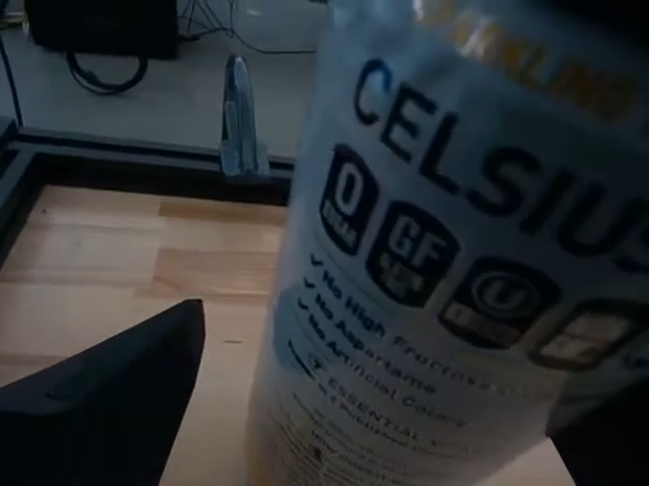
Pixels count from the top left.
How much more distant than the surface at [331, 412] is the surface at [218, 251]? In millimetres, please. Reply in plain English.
Looks like 138 mm.

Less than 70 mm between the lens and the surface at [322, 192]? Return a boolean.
True

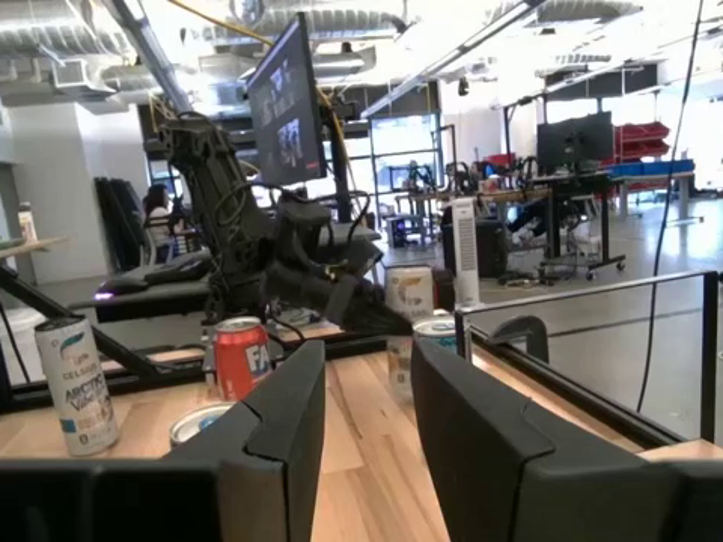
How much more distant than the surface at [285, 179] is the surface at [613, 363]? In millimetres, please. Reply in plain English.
Looks like 1437 mm.

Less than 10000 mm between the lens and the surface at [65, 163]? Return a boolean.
True

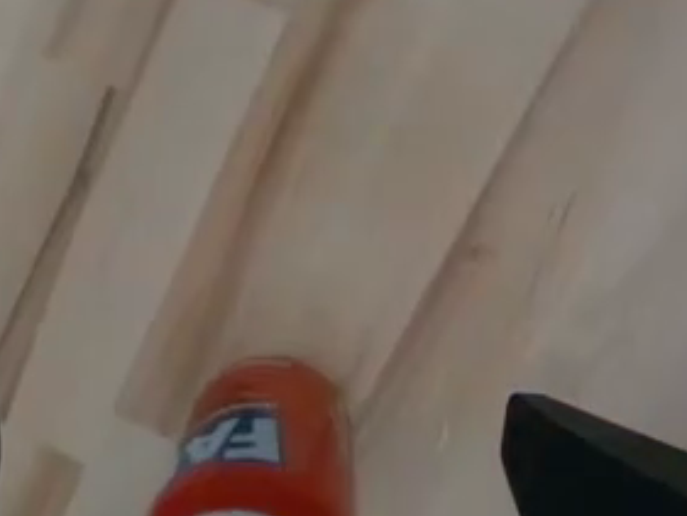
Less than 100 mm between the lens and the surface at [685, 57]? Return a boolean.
False

